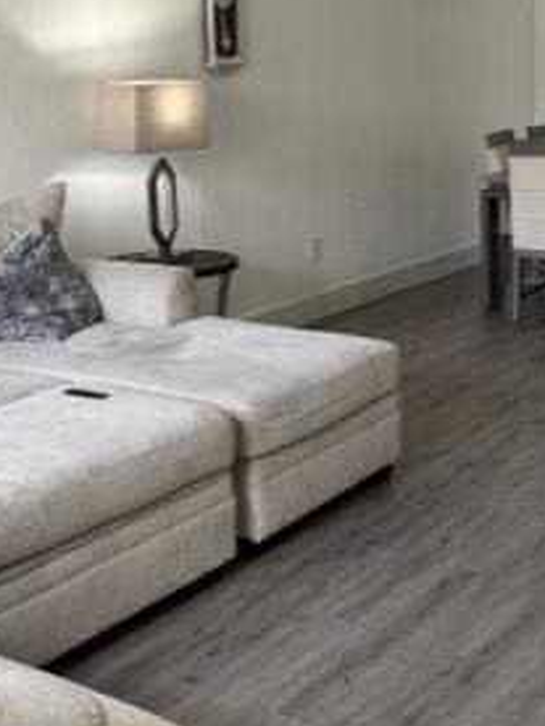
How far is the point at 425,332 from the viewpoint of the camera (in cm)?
611

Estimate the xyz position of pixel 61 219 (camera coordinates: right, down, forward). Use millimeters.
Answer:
(-859, -586, 4725)

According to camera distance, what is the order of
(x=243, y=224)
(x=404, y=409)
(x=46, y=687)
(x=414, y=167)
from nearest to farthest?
(x=46, y=687), (x=404, y=409), (x=243, y=224), (x=414, y=167)

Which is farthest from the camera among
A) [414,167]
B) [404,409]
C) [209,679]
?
[414,167]

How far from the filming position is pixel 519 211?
20.3 ft

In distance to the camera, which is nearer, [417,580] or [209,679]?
[209,679]

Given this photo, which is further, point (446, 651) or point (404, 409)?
point (404, 409)

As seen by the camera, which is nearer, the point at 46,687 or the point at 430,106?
the point at 46,687

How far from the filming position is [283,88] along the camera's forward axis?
6064 millimetres

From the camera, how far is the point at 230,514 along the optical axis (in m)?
3.30

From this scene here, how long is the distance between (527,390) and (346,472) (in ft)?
5.17

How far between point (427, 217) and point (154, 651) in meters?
5.07

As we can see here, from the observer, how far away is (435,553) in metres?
3.47

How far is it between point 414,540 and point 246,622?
2.29ft

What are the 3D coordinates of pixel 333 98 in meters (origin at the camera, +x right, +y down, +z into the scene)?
(0.33, -1.47, 6.45)

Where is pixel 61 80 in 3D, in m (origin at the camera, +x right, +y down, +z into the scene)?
(-0.88, -1.18, 4.79)

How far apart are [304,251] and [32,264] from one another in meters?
2.52

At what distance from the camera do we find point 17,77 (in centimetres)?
458

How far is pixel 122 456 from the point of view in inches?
115

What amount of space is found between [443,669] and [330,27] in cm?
436

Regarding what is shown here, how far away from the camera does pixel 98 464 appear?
285 cm

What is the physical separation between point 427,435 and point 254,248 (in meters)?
1.81

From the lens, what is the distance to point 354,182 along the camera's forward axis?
672 centimetres
